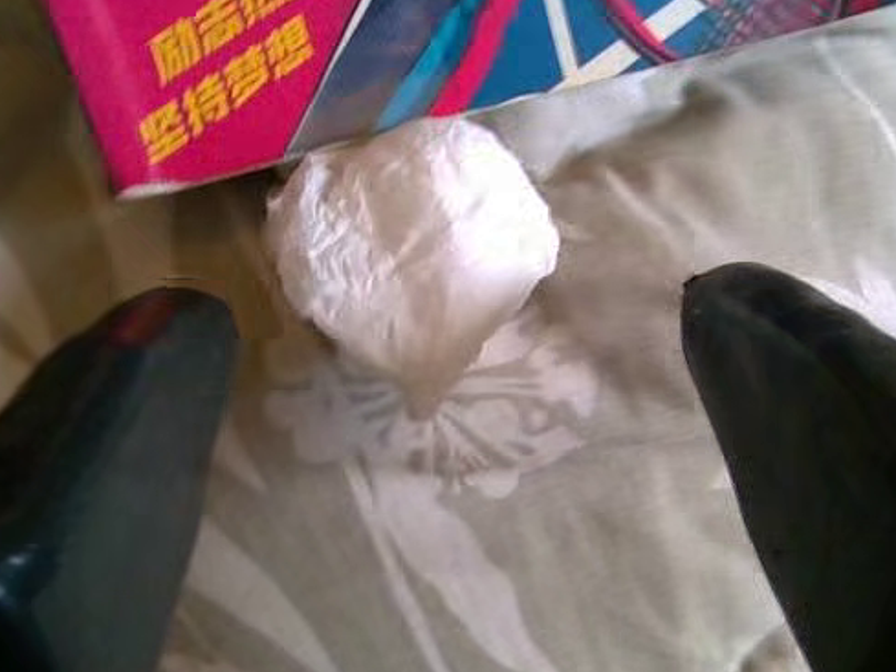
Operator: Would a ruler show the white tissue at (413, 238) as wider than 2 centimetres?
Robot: yes
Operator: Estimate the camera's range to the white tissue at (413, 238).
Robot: 10.3 centimetres
